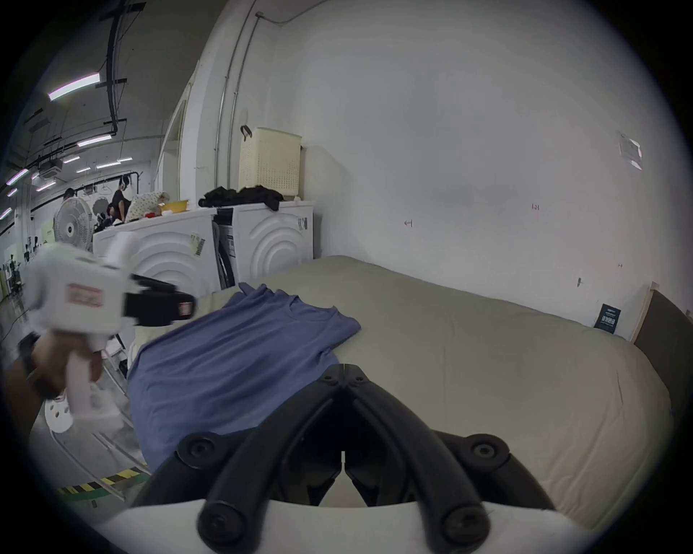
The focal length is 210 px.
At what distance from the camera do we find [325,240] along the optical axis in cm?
143.5

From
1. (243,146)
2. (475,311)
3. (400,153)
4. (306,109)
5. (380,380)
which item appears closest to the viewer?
(380,380)

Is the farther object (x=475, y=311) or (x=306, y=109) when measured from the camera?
(x=306, y=109)

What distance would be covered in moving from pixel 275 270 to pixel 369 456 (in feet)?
3.719

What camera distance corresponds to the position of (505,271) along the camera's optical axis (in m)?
0.788

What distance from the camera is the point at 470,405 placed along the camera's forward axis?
1.012 ft

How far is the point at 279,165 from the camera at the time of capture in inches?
45.69

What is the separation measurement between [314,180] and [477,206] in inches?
42.41

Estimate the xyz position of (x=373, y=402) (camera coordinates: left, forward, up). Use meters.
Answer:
(-0.010, 0.070, -0.049)

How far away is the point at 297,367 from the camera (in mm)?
399

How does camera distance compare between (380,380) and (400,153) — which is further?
(400,153)

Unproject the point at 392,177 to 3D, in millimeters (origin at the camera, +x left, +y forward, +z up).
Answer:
(-252, 1026, 550)

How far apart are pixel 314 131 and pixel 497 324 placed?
1.585 m

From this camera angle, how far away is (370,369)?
42.0 centimetres

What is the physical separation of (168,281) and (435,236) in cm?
125.5

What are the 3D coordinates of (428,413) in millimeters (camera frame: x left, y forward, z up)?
(-151, 306, -252)

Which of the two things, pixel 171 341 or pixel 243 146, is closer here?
pixel 171 341

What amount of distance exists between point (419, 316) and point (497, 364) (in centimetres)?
29.5

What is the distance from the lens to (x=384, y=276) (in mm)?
978

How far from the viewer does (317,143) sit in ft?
4.106

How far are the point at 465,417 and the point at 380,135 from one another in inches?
50.52

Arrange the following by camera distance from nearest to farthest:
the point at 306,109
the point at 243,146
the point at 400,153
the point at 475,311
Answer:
1. the point at 475,311
2. the point at 400,153
3. the point at 243,146
4. the point at 306,109

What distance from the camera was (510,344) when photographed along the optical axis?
18.58 inches
